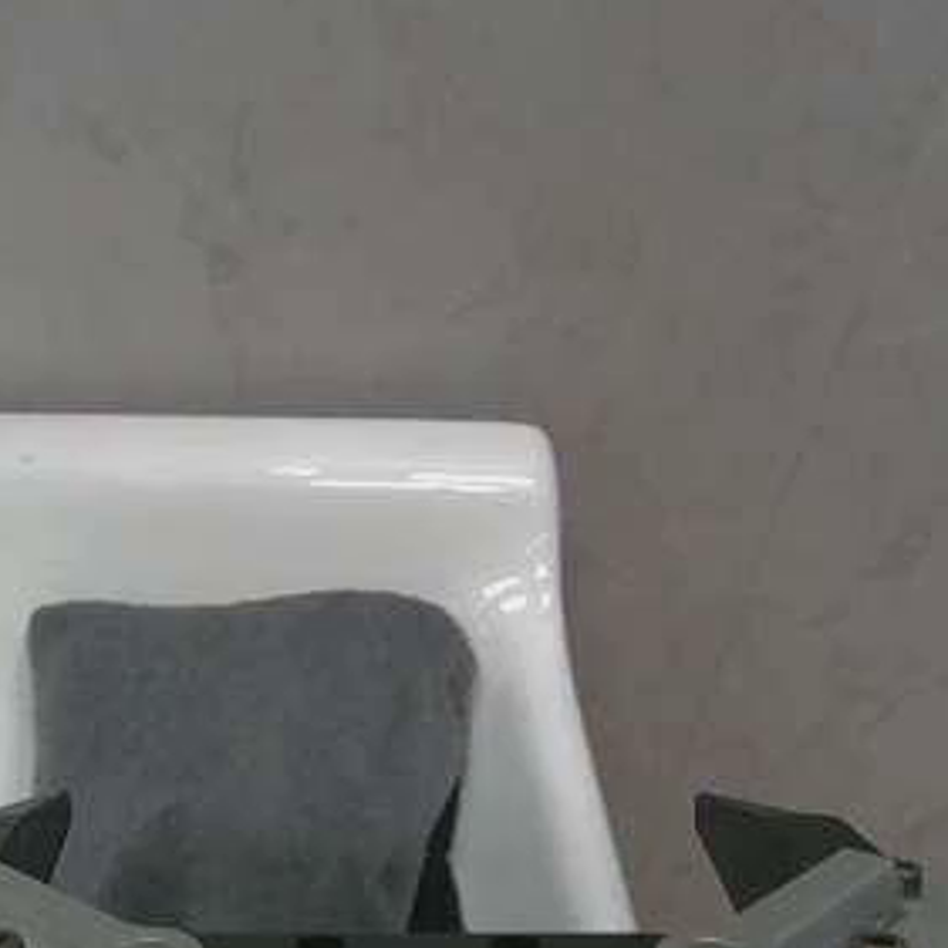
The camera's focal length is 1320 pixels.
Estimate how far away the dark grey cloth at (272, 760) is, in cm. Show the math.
Physical size ≈ 8.7 cm
Edges: (38, 760), (463, 760)
Size in pixels = 463 − 38 = 425 px
Distance from the camera = focal length × physical size ÷ size in pixels = 1320 × 8.7 ÷ 425 = 27.0 cm
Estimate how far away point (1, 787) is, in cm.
29.9
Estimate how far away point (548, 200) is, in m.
0.296
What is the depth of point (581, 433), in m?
0.341
